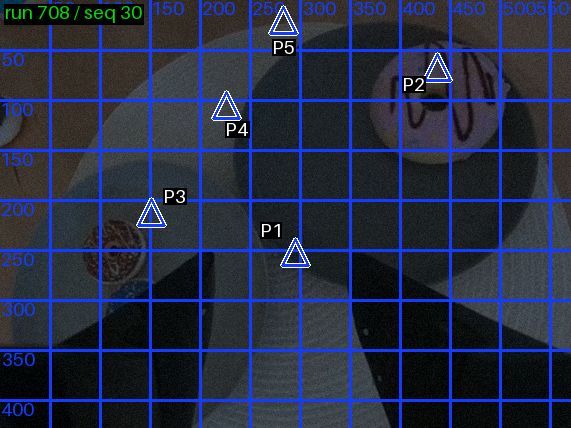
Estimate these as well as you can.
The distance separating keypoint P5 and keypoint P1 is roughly 8 inches.
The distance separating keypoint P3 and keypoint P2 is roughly 9 inches.
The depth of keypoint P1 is 10 inches.
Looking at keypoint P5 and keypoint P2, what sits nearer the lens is keypoint P2.
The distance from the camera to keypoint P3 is 12 inches.
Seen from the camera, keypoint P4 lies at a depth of 12 inches.
